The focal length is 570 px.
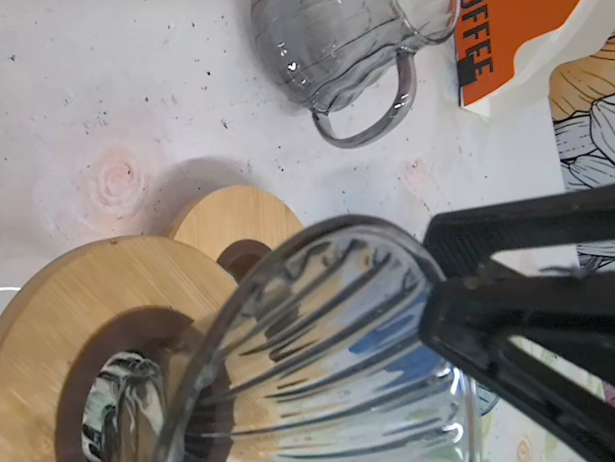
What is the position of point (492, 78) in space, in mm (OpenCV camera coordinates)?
(148, -124, 551)

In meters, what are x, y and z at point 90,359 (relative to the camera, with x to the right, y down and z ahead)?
(-0.058, 0.032, 0.142)

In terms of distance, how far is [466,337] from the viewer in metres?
0.135

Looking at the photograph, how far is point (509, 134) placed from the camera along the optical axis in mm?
645

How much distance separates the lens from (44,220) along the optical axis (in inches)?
10.08

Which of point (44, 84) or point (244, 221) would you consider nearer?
point (44, 84)

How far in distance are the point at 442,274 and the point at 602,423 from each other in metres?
0.040

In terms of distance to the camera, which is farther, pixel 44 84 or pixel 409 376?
pixel 44 84

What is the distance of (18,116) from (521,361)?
0.227 metres

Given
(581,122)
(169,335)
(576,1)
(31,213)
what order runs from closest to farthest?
(169,335) < (31,213) < (576,1) < (581,122)

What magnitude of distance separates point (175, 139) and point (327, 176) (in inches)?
5.34

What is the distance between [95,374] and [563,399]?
10.5 centimetres

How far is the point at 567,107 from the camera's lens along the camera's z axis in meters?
0.787

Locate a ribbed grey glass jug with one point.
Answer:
[346, 9]

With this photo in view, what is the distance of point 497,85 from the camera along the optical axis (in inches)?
21.57

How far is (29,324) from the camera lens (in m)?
0.132

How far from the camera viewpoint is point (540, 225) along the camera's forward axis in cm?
14.5

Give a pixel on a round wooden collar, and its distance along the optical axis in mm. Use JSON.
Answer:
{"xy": [32, 430], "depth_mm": 129}

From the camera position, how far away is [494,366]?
138 mm
